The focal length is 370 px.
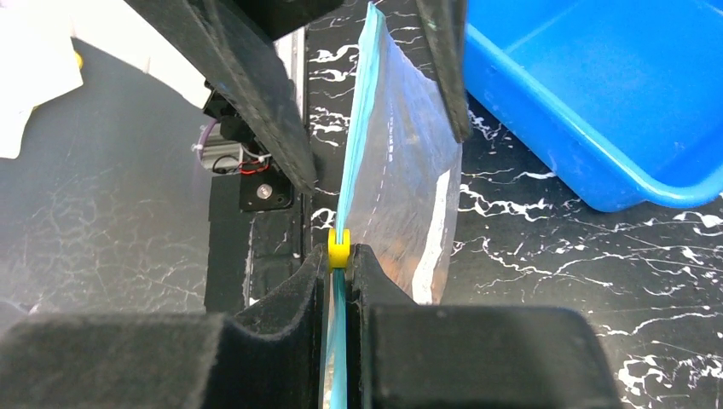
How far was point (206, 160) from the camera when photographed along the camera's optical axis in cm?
50.5

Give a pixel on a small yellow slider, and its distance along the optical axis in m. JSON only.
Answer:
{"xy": [338, 248], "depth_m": 0.130}

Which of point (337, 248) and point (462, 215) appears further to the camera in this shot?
point (462, 215)

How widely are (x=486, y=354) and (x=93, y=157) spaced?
25.53 inches

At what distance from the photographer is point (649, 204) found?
413 millimetres

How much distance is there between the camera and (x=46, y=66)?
57.9 cm

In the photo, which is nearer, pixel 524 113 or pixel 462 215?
pixel 524 113

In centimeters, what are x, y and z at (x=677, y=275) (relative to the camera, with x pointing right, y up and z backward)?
(33.1, -7.1, -38.4)

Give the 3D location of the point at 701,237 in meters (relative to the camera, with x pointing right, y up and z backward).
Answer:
(0.366, -0.031, -0.394)

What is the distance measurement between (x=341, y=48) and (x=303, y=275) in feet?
1.66

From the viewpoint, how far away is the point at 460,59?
117 millimetres

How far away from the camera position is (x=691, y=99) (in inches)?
17.58

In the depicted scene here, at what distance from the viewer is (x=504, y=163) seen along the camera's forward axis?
451 mm

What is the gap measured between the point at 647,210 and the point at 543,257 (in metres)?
0.13

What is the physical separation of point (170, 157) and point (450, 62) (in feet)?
1.64

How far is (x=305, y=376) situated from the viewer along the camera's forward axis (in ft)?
0.23

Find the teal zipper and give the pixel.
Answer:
(351, 162)

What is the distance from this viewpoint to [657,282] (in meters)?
0.38

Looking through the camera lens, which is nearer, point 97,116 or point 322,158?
point 322,158
